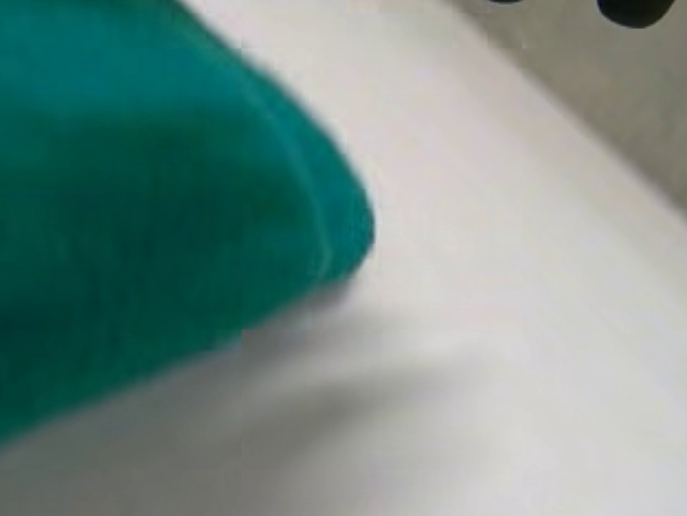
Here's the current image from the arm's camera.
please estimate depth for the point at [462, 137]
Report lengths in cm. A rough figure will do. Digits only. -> 48
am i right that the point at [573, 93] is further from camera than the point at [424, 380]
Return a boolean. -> True
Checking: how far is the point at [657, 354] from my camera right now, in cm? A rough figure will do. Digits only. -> 40
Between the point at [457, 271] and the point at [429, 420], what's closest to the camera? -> point at [429, 420]
